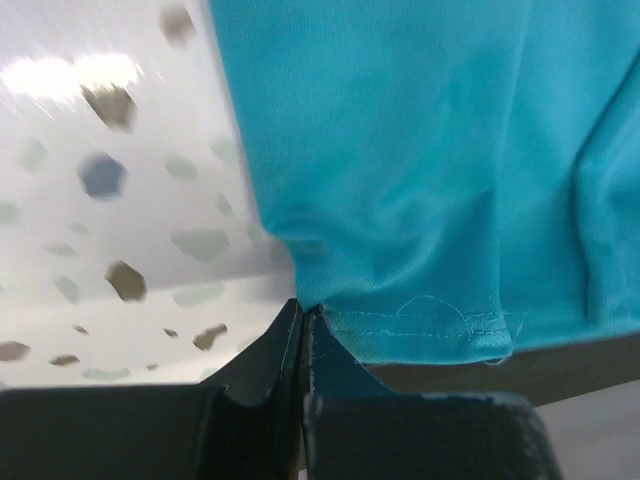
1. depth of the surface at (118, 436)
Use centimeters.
about 3.1 centimeters
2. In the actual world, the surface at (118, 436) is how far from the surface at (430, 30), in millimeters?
about 123 millimeters
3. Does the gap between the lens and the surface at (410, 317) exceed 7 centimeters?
yes
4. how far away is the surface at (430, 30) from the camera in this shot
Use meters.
about 0.114 meters
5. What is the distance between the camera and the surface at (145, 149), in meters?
about 0.118 meters
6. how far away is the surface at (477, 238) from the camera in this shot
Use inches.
about 6.3 inches
